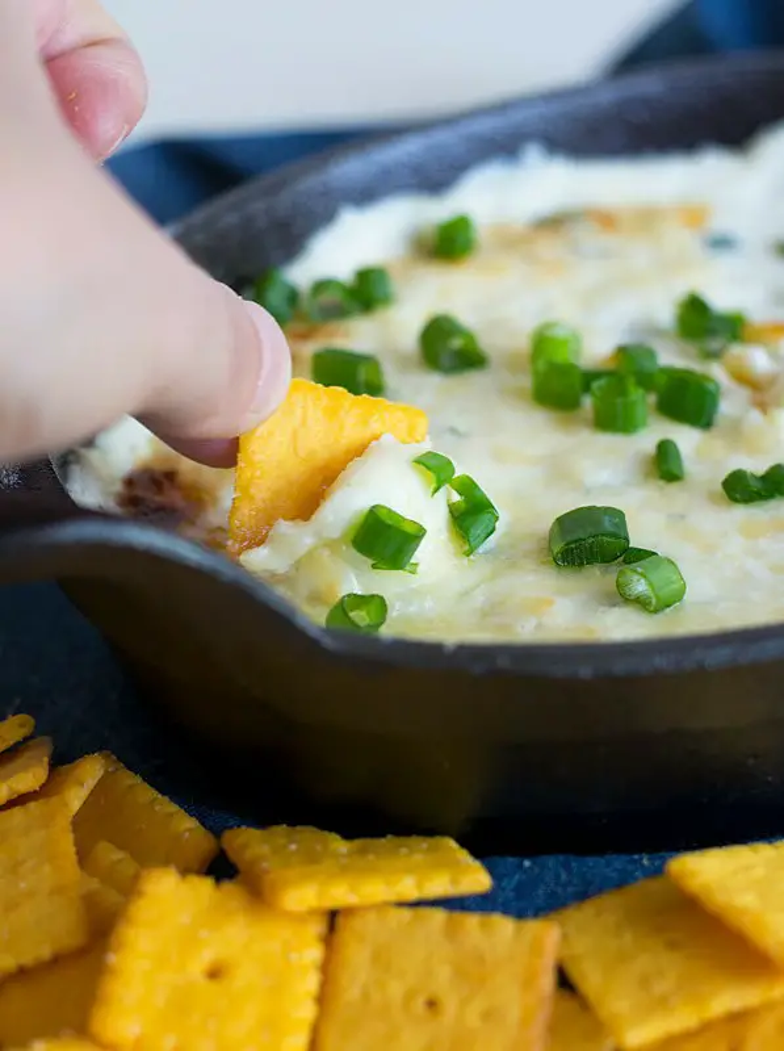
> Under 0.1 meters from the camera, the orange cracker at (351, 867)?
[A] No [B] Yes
[A]
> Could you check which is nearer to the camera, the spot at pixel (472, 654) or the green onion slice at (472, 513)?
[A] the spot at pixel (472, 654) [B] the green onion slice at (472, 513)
[A]
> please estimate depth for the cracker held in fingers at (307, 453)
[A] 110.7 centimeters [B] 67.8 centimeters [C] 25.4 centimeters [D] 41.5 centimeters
[C]
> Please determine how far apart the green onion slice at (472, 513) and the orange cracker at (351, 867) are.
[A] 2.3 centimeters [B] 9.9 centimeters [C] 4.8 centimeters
[C]
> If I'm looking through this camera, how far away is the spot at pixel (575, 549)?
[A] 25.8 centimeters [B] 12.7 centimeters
[A]
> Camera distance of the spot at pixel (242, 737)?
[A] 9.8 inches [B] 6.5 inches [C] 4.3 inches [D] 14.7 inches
[A]
